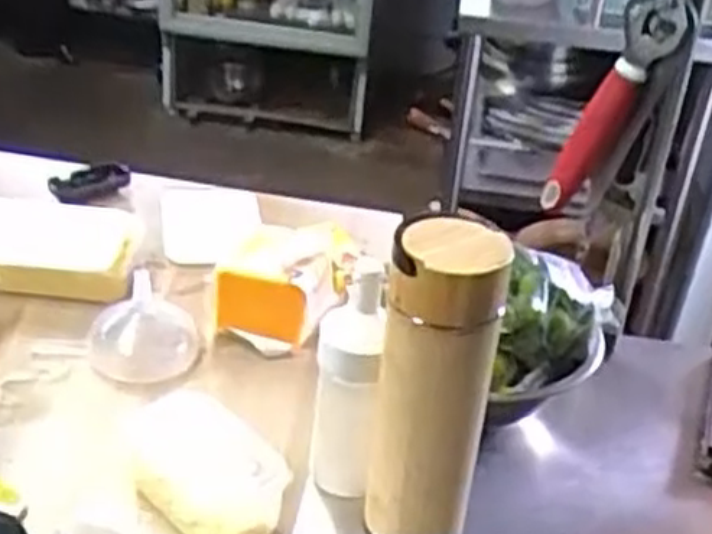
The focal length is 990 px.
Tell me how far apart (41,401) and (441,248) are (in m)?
0.62

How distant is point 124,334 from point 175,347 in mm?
55

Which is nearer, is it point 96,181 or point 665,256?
point 96,181

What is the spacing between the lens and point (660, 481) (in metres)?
0.77

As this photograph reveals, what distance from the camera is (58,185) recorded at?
136.4 centimetres

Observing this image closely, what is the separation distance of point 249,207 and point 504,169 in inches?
27.02

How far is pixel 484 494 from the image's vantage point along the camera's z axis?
32.12 inches

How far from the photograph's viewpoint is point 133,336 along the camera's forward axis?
106.0 cm

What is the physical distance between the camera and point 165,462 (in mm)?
889

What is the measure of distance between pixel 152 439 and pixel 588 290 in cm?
42.4

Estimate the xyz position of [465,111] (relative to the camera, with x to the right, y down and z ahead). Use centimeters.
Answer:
(20.9, -29.5, 191.2)

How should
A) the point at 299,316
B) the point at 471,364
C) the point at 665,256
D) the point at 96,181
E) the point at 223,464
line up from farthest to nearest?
the point at 665,256
the point at 96,181
the point at 299,316
the point at 223,464
the point at 471,364

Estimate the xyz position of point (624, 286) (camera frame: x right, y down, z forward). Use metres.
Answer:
(0.225, 0.017, 0.835)

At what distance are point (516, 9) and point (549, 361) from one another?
121.2 cm

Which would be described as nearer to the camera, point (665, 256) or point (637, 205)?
point (637, 205)

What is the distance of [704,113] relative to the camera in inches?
67.98

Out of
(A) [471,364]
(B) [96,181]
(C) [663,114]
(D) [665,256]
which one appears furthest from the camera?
(D) [665,256]

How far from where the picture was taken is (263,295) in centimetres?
106.6

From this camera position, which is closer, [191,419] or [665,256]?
[191,419]

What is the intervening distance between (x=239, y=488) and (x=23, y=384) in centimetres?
29.8

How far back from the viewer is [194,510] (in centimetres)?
84.9

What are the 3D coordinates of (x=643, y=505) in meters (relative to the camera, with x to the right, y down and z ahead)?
(0.219, 0.182, 0.750)

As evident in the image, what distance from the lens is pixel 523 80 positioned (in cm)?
212.0
